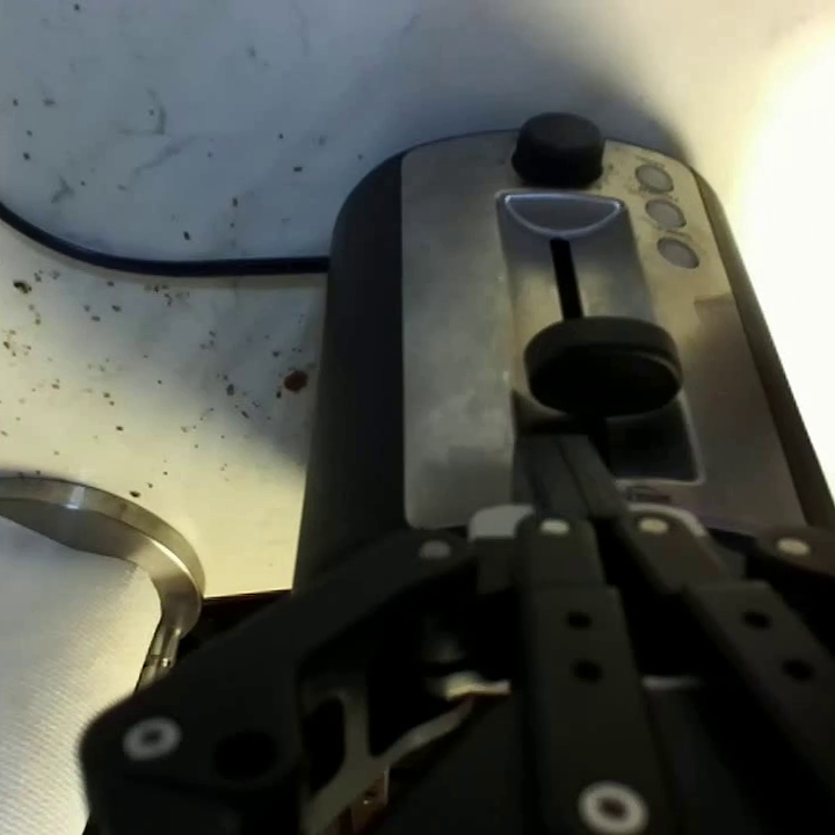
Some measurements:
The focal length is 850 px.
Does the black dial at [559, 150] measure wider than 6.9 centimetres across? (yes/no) No.
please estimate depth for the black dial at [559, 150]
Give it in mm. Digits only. 264
